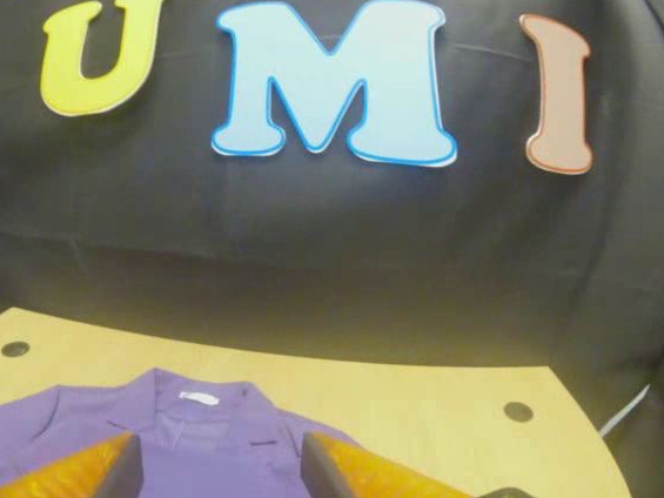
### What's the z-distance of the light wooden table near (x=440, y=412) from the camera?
47.0 cm

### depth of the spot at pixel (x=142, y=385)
42.3 cm

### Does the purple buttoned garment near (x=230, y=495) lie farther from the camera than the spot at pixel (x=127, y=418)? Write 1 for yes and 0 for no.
0

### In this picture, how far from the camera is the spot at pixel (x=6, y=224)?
57.2 cm

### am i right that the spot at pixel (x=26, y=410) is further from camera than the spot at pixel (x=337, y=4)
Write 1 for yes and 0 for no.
0

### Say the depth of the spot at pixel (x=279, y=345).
59.9 cm

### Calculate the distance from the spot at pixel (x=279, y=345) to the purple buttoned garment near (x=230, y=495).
33.5 cm

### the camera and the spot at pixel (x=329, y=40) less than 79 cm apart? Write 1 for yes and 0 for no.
1

